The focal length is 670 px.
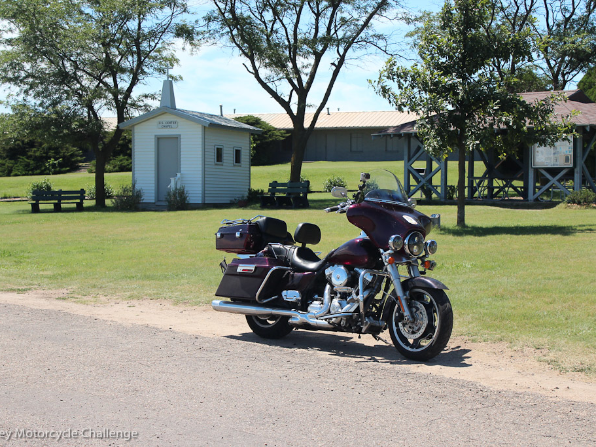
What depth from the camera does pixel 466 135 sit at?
17.5 m

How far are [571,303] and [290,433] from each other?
5.14 metres

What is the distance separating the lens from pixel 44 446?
4.09m

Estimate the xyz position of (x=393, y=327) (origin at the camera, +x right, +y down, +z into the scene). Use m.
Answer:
(0.88, 0.96, 6.25)

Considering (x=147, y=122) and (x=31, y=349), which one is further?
(x=147, y=122)

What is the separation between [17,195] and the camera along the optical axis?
42.4m

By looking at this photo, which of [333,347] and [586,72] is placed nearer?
[333,347]

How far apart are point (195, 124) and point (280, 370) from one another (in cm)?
2460

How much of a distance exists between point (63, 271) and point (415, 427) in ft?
31.2

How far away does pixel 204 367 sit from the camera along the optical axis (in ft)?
19.4

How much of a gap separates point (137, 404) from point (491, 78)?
1480cm

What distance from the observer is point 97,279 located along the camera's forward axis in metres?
11.4

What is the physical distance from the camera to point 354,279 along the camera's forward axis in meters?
6.43

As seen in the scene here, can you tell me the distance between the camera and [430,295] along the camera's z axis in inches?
235

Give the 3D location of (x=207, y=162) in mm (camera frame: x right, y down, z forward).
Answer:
(-3972, -2677, 29590)

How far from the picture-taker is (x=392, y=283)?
6161 millimetres

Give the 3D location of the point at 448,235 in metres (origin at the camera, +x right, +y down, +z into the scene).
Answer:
(3.63, 0.28, 16.35)

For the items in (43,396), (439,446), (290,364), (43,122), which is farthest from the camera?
(43,122)

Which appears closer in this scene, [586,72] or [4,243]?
[4,243]

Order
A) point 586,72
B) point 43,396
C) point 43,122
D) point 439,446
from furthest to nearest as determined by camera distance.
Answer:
point 586,72 > point 43,122 > point 43,396 > point 439,446

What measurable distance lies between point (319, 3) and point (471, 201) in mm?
12115

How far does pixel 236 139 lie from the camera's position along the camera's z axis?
32.1 meters

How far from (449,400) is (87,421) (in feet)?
8.42
